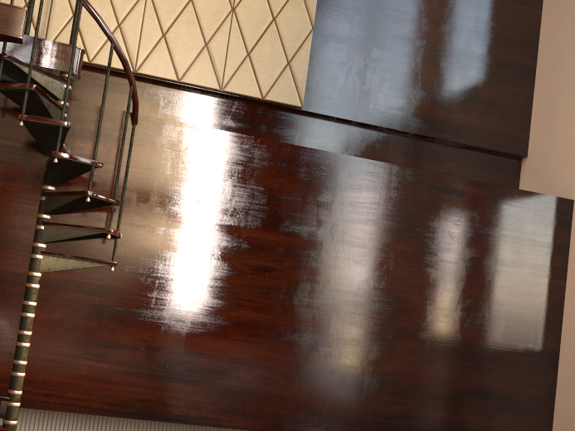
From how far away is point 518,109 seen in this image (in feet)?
19.3

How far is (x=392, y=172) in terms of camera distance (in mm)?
4837

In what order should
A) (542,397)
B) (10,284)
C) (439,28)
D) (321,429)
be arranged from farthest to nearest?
1. (439,28)
2. (542,397)
3. (321,429)
4. (10,284)

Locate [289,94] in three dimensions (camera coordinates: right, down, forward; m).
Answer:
(0.01, -0.86, 5.28)

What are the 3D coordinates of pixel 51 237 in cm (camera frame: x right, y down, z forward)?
(-134, 12, 410)

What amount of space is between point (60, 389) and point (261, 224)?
5.03 ft

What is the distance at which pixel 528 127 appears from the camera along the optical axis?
588 centimetres

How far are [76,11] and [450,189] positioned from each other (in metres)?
2.61

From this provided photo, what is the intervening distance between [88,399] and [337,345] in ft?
5.08

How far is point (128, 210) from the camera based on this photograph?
14.1 feet

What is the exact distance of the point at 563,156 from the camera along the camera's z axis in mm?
5430

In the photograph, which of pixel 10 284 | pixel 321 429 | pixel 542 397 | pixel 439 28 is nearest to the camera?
pixel 10 284

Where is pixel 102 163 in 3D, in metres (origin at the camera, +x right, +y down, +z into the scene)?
(-1.00, -0.28, 3.94)

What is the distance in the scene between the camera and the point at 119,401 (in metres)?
4.17

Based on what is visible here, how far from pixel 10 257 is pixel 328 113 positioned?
248 cm

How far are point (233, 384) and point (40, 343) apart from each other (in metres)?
1.16

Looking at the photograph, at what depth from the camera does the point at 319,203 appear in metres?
4.66

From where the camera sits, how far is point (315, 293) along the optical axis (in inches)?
181

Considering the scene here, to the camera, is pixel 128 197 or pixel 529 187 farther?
pixel 529 187

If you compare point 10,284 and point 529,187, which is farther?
point 529,187

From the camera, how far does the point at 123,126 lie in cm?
434

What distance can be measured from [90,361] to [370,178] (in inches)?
82.1

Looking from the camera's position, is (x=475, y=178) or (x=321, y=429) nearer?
(x=321, y=429)
